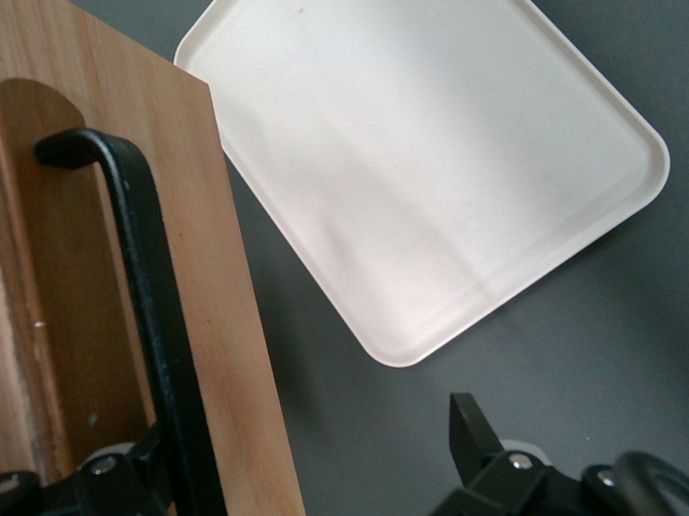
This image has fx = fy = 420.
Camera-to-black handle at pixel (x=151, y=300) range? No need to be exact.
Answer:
0.12 m from the camera.
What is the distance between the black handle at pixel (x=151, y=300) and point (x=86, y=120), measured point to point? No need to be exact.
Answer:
~0.08 m
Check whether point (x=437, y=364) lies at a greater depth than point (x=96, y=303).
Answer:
Yes
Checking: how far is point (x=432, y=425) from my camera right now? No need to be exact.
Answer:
0.36 m or so.
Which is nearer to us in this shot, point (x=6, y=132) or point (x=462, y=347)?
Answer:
Pretty sure it's point (x=6, y=132).
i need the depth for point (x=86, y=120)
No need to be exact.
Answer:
Close to 0.15 m.
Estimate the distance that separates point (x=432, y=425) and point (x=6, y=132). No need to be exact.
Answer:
Straight line: 0.34 m.
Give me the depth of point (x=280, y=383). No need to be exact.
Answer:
I'd estimate 0.40 m.
